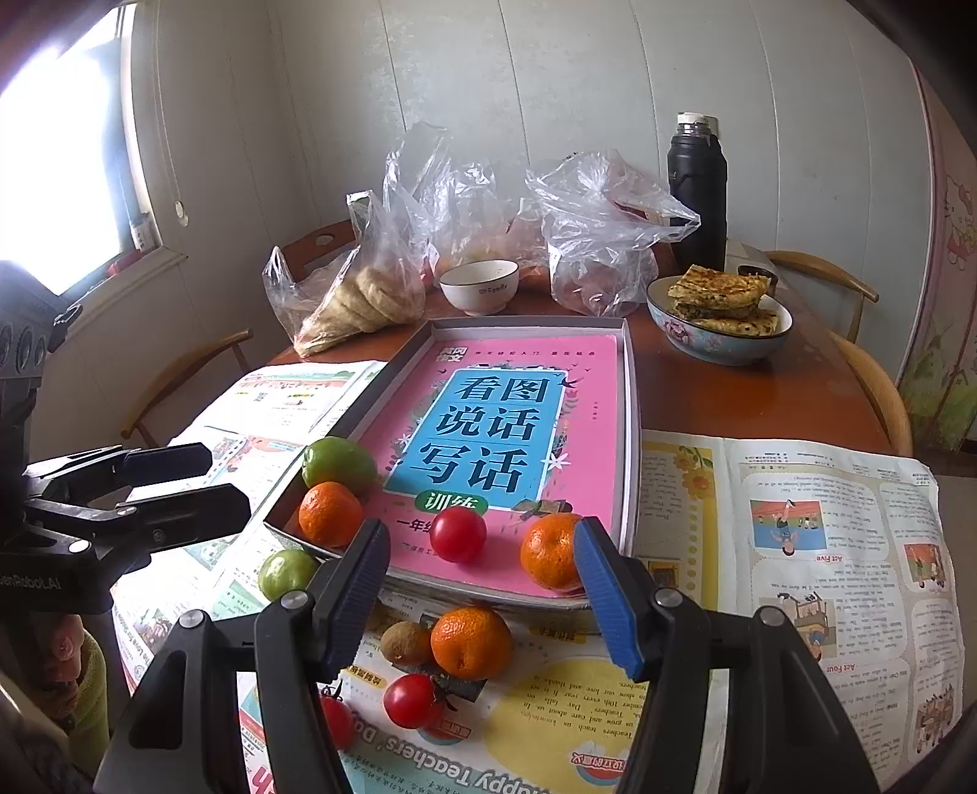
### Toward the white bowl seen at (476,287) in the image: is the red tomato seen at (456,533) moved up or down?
up

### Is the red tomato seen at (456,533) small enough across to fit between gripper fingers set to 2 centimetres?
No

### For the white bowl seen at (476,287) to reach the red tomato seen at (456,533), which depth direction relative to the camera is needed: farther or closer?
closer

